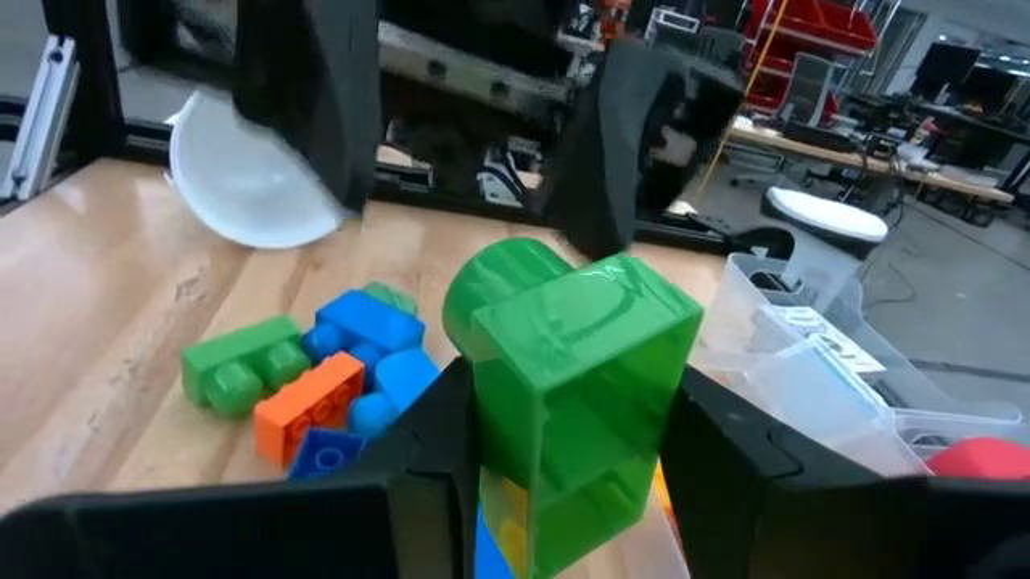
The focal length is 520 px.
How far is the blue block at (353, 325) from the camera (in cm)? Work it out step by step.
Real size ≈ 6.9 cm
Edges: (314, 327), (421, 323)
Size in the image = √((421 − 314)² + (327 − 323)²) = 107 px
Depth = focal length × real size / size in the image = 520 × 6.9 / 107 = 33.5 cm
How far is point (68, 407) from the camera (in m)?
0.273
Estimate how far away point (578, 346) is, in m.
0.077
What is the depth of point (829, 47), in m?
3.419
